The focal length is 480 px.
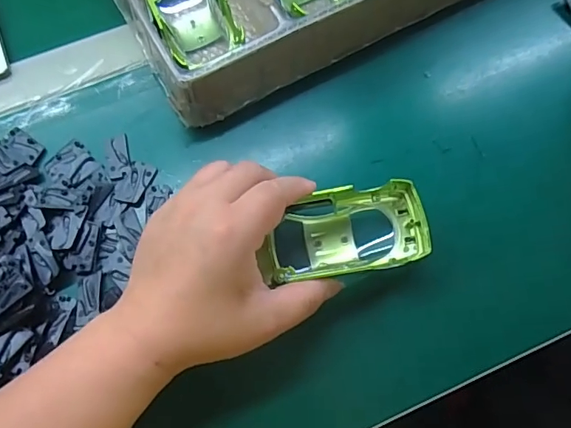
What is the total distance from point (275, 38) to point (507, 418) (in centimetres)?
48.3

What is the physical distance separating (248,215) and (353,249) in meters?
0.098

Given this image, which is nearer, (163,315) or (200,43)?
(163,315)

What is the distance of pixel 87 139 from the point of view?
344 mm

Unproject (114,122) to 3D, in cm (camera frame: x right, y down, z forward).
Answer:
(-12.9, -6.8, 34.9)

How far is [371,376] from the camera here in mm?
307

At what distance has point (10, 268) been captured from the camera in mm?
304

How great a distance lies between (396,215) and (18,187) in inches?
10.30

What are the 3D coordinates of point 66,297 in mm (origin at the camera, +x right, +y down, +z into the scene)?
(-145, 55, 311)

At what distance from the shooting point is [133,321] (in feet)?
0.838

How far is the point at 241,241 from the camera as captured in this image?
0.833 ft

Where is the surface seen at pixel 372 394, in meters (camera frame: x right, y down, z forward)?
(0.053, 0.111, 0.304)

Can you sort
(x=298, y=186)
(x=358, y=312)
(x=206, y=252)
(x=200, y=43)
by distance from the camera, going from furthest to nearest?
(x=200, y=43)
(x=358, y=312)
(x=298, y=186)
(x=206, y=252)

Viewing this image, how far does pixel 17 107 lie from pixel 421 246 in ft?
1.011

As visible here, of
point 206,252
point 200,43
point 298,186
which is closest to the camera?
point 206,252

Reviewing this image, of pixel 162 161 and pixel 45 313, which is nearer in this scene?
pixel 45 313

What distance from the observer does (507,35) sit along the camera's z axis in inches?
15.72

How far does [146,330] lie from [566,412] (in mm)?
489

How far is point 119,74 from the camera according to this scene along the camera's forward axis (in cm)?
36.3

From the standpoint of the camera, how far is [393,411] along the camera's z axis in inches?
11.83

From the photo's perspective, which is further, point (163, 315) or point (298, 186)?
point (298, 186)

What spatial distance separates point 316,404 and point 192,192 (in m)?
0.152

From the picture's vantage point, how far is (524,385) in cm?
55.1
